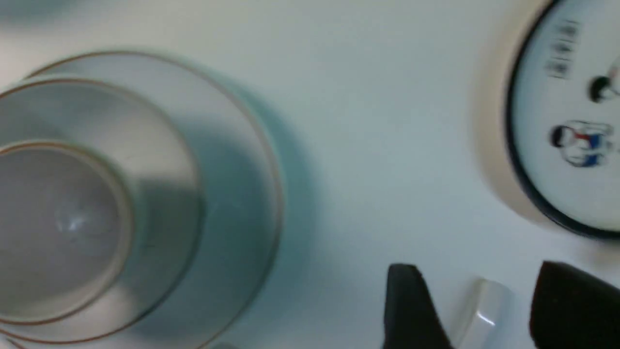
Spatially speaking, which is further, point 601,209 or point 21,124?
point 601,209

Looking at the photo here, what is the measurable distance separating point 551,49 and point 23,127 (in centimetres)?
31.3

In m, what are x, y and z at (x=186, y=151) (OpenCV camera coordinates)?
(-0.077, -0.018, 0.253)

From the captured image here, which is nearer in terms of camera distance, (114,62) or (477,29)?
(114,62)

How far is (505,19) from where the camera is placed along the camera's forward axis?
28.3 cm

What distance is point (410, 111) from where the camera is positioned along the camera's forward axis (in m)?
0.280

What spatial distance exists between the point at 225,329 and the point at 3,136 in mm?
165

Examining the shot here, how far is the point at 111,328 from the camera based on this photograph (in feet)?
0.849

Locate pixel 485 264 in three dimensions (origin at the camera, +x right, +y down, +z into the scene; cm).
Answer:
(11.3, 5.6, 30.0)

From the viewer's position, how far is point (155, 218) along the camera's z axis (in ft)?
0.840

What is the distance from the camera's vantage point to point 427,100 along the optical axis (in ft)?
0.923

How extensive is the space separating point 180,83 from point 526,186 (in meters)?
0.215

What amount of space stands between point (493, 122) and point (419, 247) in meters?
0.095

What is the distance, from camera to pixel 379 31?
27.1 centimetres

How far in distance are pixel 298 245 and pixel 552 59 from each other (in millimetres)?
201

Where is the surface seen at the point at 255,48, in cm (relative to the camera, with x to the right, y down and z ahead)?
(-3.8, -7.9, 26.0)

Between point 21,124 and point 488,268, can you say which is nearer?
point 21,124

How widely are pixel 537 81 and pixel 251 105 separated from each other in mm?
182

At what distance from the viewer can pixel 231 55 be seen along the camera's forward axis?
0.259m

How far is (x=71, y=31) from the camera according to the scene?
0.242 metres

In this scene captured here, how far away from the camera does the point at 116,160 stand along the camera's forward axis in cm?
24.8
